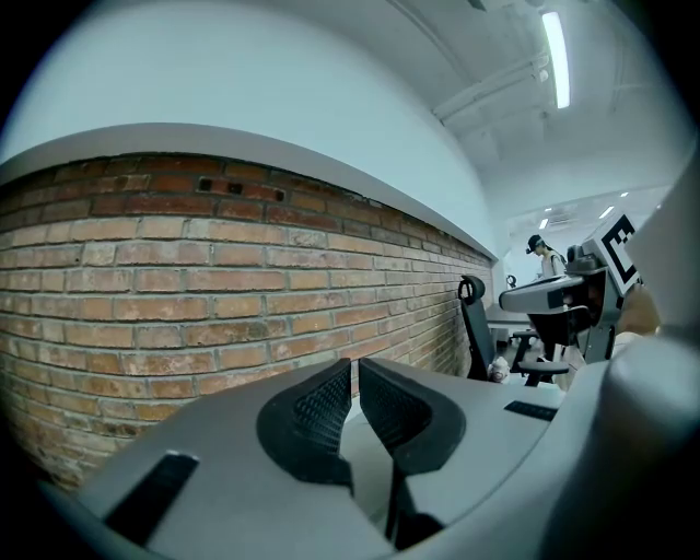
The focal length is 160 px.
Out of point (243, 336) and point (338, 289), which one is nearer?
point (243, 336)

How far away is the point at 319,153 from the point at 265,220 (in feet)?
0.67

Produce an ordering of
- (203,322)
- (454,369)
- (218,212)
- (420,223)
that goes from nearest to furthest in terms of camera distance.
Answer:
(203,322) → (218,212) → (420,223) → (454,369)

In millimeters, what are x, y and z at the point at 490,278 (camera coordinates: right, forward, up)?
(1954, 1912, 13)

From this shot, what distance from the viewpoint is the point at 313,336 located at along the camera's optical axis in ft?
1.35

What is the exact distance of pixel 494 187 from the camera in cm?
194.3

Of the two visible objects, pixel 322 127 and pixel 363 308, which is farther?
pixel 363 308

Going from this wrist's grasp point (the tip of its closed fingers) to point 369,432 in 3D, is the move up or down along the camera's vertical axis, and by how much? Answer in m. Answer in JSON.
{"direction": "down", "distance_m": 0.263}

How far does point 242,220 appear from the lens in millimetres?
332

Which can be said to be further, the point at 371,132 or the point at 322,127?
the point at 371,132

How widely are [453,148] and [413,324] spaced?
5.446ft

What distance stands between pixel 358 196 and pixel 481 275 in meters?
1.75

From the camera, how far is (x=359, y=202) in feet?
1.81

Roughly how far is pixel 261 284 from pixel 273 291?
0.03m

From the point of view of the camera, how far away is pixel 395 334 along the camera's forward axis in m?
0.60

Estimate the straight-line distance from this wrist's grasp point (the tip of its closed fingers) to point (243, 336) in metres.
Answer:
0.33

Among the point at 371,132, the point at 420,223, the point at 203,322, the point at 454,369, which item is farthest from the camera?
the point at 454,369

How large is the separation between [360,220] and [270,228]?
29.8cm

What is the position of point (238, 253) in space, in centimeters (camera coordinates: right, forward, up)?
(-25.1, 32.6, 5.9)

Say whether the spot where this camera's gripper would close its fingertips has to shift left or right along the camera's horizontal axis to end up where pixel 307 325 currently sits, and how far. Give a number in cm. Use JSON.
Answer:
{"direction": "left", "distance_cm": 11.9}

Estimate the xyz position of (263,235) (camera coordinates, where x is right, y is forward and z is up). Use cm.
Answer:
(-21.0, 36.0, 10.4)

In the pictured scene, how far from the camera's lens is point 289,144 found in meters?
0.28

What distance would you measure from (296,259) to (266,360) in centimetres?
25.6

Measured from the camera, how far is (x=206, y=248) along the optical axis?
0.28 metres

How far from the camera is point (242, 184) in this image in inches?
13.05

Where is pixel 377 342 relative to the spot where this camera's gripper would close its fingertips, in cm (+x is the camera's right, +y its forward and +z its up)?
(8.4, 43.1, -16.6)

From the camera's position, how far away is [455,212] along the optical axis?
31.70 inches
